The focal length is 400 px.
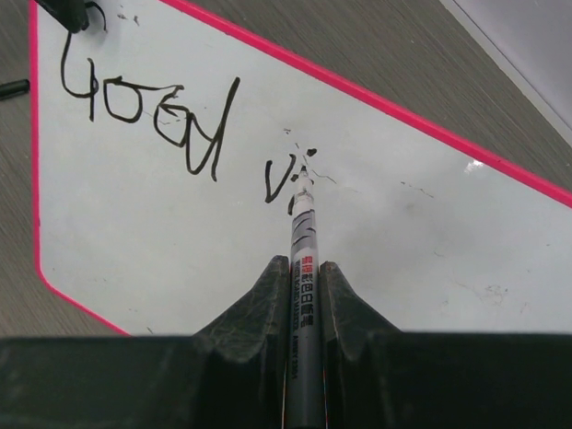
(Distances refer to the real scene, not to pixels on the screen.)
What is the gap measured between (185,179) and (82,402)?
25.0 centimetres

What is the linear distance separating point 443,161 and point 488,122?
327mm

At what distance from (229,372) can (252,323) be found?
43mm

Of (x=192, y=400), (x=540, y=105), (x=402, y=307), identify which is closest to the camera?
(x=192, y=400)

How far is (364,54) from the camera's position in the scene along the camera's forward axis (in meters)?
0.49

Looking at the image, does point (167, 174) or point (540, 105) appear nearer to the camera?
point (167, 174)

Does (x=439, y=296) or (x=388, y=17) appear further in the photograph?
(x=388, y=17)

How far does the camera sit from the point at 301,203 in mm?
168

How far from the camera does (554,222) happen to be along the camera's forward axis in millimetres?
193

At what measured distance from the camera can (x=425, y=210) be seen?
8.54 inches

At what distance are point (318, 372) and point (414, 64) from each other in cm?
48.0

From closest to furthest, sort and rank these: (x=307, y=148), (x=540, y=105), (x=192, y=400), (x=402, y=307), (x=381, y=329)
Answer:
(x=192, y=400)
(x=381, y=329)
(x=307, y=148)
(x=402, y=307)
(x=540, y=105)

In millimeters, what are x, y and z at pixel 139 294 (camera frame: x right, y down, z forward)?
(-125, 68, 349)

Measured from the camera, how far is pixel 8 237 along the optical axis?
16.85 inches

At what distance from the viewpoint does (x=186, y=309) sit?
335 millimetres

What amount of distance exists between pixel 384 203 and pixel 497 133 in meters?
0.33

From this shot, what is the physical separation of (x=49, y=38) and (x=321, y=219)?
208mm

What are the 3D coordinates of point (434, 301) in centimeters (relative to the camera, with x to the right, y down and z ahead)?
(9.2, 5.4, 24.0)

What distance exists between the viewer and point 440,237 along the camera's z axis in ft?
0.72

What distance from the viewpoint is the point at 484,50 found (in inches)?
19.54

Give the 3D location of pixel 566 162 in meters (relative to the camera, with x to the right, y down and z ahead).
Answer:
(0.341, -0.063, 0.457)

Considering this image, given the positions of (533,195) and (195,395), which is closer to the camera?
(195,395)

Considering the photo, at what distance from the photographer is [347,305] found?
97 mm
